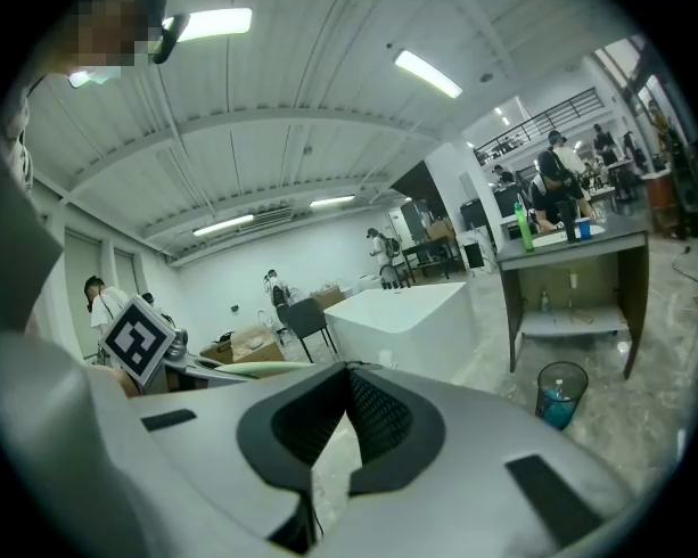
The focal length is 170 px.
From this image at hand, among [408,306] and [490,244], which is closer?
[408,306]

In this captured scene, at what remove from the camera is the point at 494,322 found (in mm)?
1313

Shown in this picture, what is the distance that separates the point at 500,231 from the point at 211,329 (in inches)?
248.77

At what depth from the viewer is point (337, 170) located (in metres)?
3.127

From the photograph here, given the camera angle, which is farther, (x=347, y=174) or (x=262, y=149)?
(x=347, y=174)

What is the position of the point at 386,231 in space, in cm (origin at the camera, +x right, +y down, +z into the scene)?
(128.7, -161.4, 568.2)

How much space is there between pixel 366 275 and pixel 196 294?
4602mm

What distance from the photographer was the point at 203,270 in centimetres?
340.7

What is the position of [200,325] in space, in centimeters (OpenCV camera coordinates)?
(-352.5, 111.6, 325.5)

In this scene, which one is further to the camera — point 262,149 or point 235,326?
point 235,326

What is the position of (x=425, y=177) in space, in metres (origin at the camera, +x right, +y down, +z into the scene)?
(2.060, -2.729, 4.002)

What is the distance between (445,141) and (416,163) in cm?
83.4

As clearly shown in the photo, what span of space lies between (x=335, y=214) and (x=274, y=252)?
1993mm

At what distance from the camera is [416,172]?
387.3 cm

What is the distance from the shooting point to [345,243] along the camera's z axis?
4984 millimetres

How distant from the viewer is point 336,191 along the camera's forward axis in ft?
12.420

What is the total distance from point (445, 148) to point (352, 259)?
4146mm

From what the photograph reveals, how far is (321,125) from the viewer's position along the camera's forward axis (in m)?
1.844

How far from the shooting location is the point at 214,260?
3.544 meters

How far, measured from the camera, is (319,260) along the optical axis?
4.621 meters

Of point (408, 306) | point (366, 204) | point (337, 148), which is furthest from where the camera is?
point (366, 204)

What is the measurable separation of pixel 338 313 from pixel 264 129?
2.352 meters

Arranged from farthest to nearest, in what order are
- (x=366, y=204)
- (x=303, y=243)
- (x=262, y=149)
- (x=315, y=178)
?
(x=366, y=204)
(x=303, y=243)
(x=315, y=178)
(x=262, y=149)
